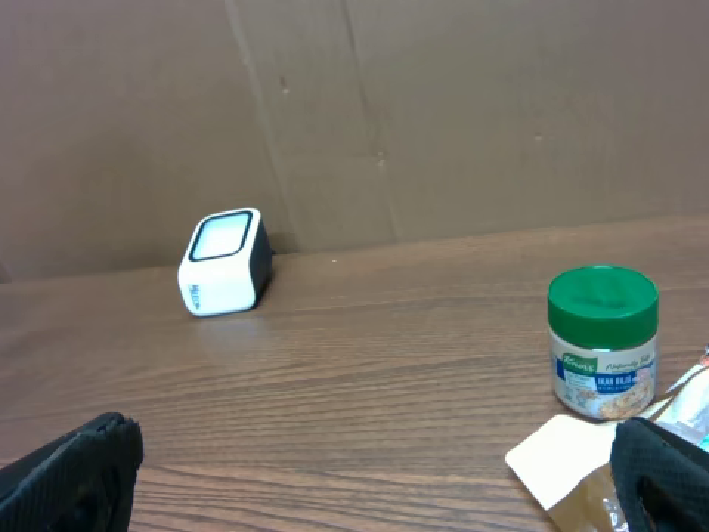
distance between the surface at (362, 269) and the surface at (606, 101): 336 millimeters
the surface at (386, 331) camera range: 462 millimeters
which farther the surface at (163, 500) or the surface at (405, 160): the surface at (405, 160)
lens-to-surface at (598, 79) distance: 494 millimeters
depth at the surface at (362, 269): 599 millimeters
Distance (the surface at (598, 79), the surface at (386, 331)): 352 millimeters
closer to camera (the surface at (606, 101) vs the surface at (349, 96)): the surface at (606, 101)
